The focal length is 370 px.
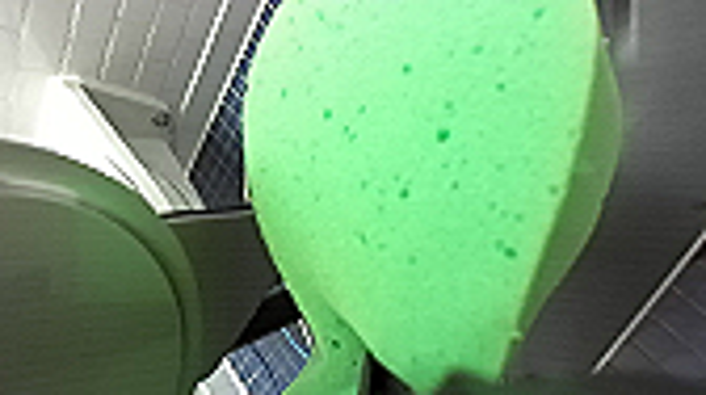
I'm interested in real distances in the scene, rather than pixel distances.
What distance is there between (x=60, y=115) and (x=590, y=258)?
987 mm

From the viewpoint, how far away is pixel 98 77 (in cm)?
83.1

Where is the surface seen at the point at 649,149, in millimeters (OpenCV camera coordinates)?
(284, -48, 338)

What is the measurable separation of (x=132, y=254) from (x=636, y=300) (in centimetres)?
41.4

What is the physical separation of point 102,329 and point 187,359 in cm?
3.4

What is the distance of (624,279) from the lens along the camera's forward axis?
34.4 centimetres

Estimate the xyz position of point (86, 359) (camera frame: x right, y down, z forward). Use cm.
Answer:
(-7.7, 4.8, 10.9)

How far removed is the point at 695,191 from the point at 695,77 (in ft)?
0.329

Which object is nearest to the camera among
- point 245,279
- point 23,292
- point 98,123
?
point 23,292

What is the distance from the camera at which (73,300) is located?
0.106m

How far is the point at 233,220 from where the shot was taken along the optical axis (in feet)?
0.599

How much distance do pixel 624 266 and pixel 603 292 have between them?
3.1 centimetres

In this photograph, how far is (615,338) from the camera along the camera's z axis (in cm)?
35.0

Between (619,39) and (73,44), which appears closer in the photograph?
(619,39)

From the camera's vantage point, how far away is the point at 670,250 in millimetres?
326

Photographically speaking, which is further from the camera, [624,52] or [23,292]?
[624,52]

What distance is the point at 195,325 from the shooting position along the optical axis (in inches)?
5.42

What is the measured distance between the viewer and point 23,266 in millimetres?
96

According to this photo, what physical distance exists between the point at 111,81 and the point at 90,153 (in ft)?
0.640

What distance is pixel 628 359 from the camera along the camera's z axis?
23.67 inches

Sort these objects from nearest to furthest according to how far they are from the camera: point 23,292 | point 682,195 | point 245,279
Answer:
point 23,292, point 245,279, point 682,195

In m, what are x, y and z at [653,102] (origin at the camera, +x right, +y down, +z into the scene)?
(0.287, -0.091, 0.337)

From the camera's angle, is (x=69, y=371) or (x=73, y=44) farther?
(x=73, y=44)
